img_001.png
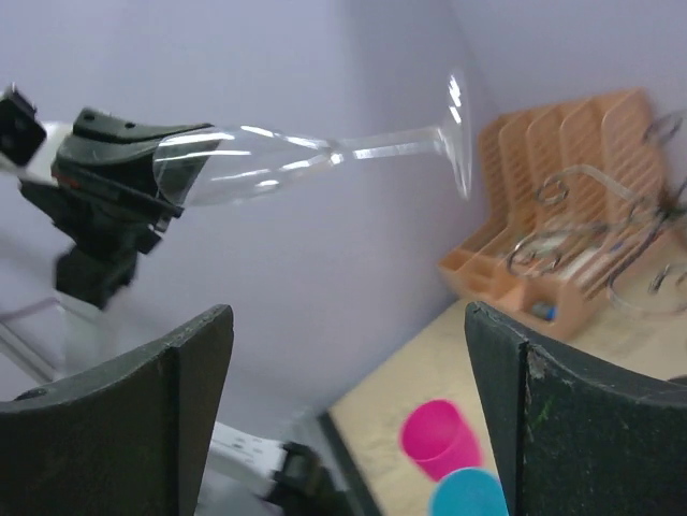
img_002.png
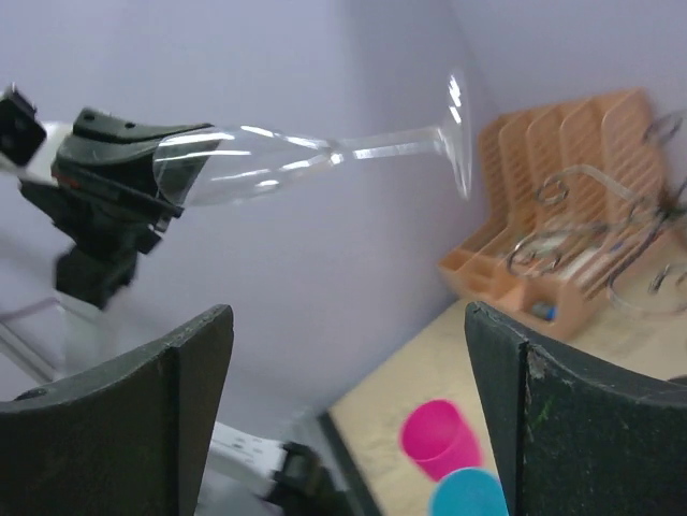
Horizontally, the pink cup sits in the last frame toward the right.
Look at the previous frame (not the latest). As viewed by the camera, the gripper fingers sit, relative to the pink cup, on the left.
